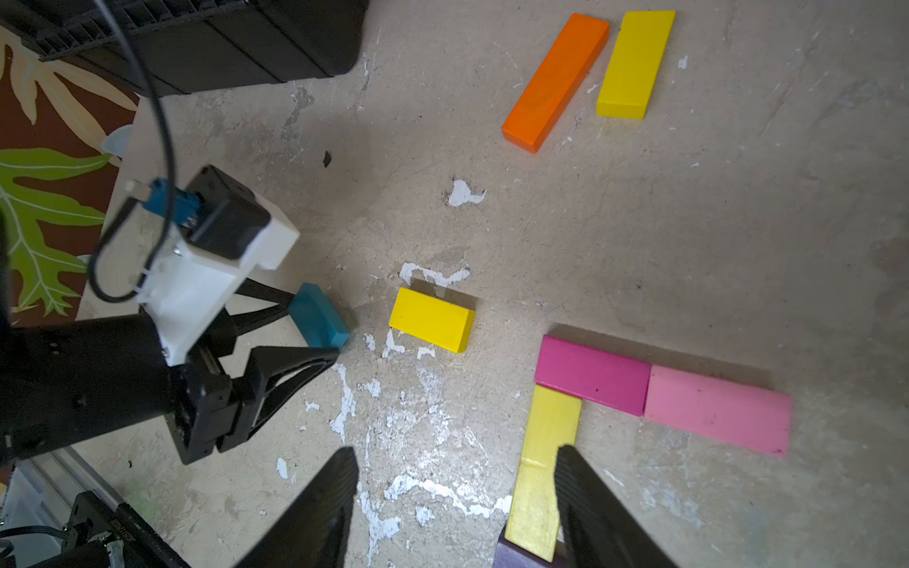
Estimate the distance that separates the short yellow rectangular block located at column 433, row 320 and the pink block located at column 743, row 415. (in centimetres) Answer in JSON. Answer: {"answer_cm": 17.9}
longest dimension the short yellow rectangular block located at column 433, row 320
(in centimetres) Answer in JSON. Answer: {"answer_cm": 6.2}
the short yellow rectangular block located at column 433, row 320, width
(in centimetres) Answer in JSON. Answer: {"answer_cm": 3.0}
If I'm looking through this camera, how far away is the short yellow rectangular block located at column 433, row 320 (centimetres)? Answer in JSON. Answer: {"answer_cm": 23.2}
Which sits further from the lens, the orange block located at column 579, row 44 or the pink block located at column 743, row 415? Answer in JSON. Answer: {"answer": "orange block"}
